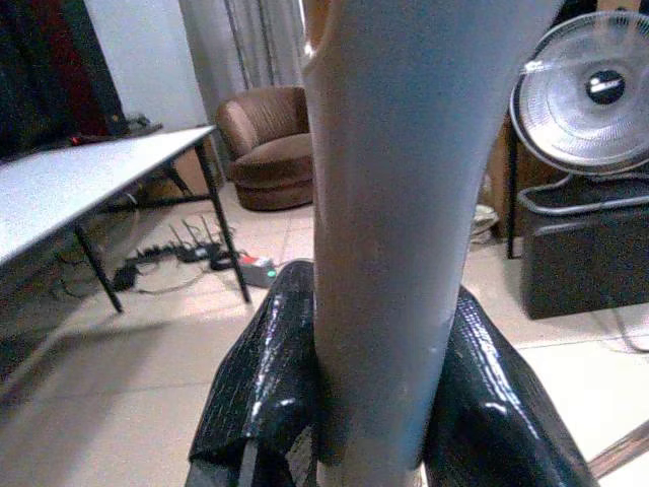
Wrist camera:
### From where this photo was taken, how far away is pixel column 302, row 337? Measure in cm. Number only.
6.3

### Pixel column 533, row 245 from pixel column 302, row 337, distance? Measure in cm. Number only.
112.4

### whether pixel column 322, row 352 is farther from the viewer than pixel column 533, row 245
True or false?
false

### Q: distance between pixel column 6, row 251 and pixel column 322, row 352? Measure in cm. Number only.
68.6

### I'd like the distance from the camera to pixel column 557, row 236. Measure in cm. Number only.
104.3

### Need depth of pixel column 6, row 251 from the camera. Measure in cm. Number only.
57.7

